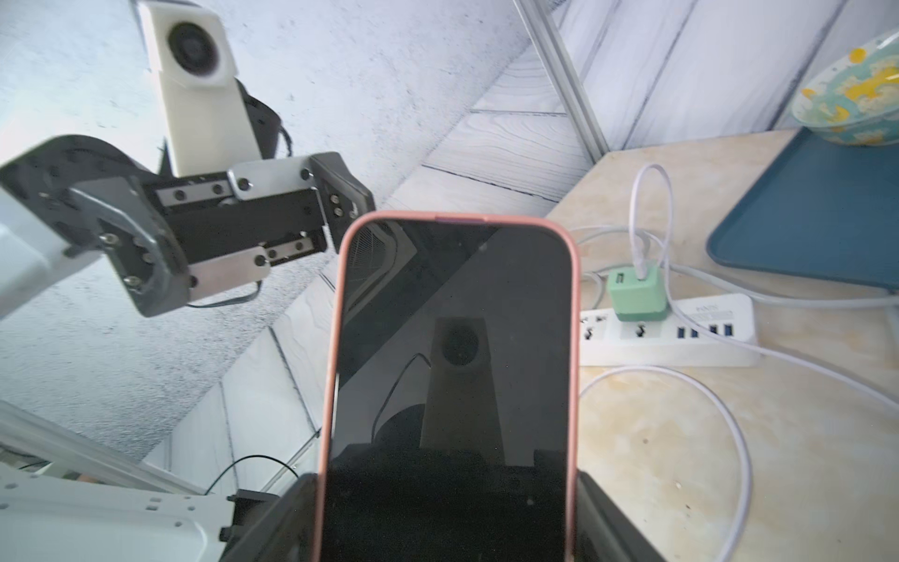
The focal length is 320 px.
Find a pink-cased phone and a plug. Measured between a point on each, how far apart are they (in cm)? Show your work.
Pink-cased phone: at (382, 215), depth ≈ 9.0 cm
Plug: at (638, 295), depth ≈ 28.4 cm
Gap in the image plane ≈ 19.3 cm
Depth gap = 28.4 - 9.0 = 19.4 cm
Straight-line distance = √(gap in the image plane² + depth gap²) = √(19.3² + 19.4²) = 27.4 cm
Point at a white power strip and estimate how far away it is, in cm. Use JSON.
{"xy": [616, 342], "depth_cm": 30.4}
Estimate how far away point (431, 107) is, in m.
0.551
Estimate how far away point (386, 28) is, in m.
0.501
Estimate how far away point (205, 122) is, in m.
0.176
